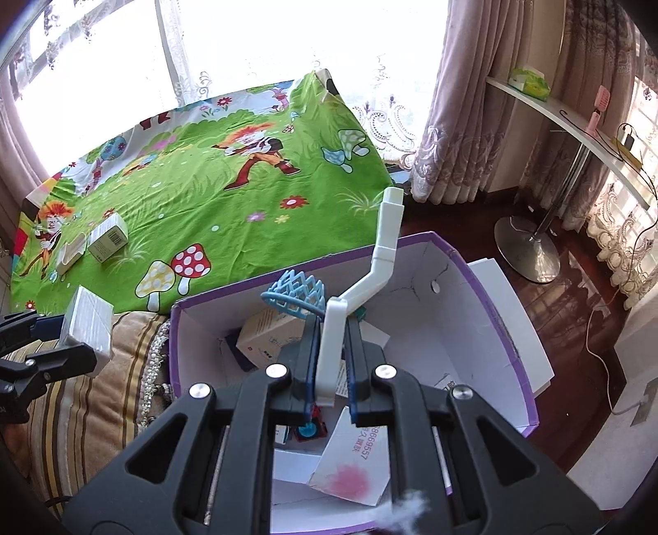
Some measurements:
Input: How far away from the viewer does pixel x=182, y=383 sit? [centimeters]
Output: About 18.7 cm from the camera.
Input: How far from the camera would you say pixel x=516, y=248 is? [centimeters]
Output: Its depth is about 98.6 cm.
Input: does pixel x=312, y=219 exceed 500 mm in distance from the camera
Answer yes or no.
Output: No.
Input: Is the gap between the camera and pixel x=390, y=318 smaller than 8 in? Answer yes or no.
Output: No.
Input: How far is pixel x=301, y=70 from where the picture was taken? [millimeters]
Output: 622 mm or so.
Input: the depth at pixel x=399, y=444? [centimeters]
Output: Approximately 4.9 cm.
